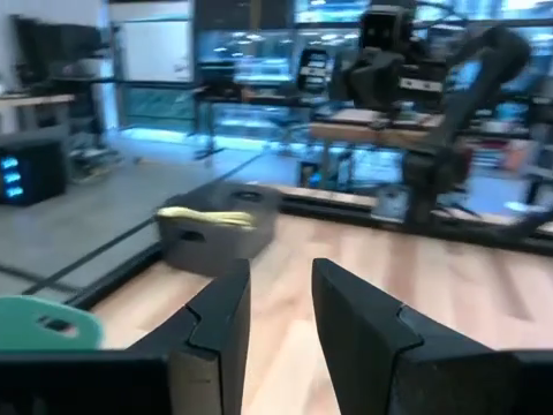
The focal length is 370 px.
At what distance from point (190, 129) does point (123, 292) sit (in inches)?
179.54

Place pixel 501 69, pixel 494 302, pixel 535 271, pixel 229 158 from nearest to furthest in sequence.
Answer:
pixel 494 302, pixel 535 271, pixel 501 69, pixel 229 158

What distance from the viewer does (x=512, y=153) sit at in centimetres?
346.5

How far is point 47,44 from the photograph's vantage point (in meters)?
3.440

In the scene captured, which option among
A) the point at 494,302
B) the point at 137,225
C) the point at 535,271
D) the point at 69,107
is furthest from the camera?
the point at 69,107

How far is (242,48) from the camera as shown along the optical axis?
14.142 feet

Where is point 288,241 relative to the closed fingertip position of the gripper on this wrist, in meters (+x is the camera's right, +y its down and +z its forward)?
(0.018, 0.038, 0.529)

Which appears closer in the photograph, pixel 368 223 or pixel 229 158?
pixel 368 223

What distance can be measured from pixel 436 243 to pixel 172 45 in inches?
185.49

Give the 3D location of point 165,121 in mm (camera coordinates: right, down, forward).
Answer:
(-1480, -1139, 4862)

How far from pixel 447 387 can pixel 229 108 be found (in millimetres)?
4510

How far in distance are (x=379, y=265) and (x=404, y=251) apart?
2.89 inches

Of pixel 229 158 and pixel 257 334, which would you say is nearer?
pixel 257 334

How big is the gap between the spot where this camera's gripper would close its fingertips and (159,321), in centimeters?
35.3

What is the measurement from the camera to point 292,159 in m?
4.248

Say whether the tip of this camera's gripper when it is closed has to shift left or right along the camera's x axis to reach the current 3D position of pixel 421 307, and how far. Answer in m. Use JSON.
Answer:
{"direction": "right", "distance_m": 0.177}

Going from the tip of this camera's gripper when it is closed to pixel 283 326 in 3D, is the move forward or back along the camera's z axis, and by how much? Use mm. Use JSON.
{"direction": "forward", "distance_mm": 314}

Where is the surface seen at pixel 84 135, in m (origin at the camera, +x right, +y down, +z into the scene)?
(-2.095, -0.786, 3.912)

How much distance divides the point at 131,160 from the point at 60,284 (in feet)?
8.759

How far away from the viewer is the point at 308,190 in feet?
2.932

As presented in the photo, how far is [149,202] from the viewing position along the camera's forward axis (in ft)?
10.278

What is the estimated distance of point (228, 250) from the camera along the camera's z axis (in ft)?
1.622

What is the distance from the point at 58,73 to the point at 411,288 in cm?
405.1

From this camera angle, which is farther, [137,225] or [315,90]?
[137,225]

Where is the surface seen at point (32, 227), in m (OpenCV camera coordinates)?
(-1.761, 0.146, 2.548)

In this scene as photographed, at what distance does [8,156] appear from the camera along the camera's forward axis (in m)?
2.777

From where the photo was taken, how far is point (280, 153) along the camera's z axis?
4350mm
